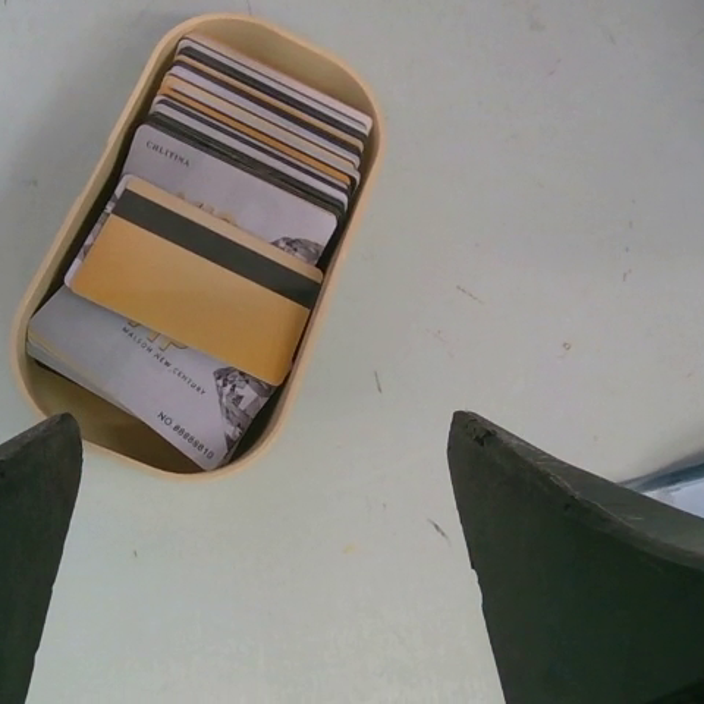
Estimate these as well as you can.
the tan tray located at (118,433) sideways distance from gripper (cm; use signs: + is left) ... 5
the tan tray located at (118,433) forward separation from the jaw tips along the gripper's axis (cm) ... 4
